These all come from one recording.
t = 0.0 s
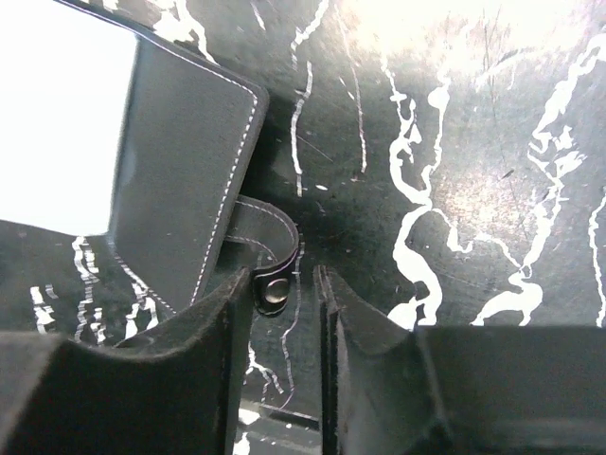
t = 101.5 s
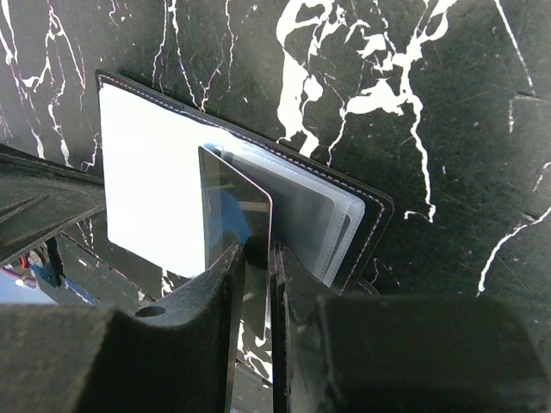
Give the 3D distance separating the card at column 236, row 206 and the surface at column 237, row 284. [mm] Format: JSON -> {"answer_mm": 44}
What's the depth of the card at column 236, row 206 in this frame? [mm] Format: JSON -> {"answer_mm": 155}
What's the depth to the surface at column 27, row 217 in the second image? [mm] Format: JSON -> {"answer_mm": 185}
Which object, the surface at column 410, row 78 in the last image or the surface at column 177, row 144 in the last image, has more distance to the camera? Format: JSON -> {"answer": "surface at column 177, row 144 in the last image"}
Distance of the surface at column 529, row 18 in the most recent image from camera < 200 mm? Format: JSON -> {"answer": true}
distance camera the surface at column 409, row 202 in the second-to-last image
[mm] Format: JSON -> {"answer_mm": 155}
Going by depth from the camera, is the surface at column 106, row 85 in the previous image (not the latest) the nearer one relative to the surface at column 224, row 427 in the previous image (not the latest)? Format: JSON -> {"answer": false}
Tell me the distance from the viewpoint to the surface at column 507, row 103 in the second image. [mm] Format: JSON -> {"answer_mm": 96}
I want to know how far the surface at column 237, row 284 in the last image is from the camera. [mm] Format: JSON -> {"answer_mm": 122}
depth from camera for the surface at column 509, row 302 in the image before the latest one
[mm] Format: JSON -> {"answer_mm": 161}
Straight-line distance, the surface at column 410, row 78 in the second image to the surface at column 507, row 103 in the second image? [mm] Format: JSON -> {"answer_mm": 28}
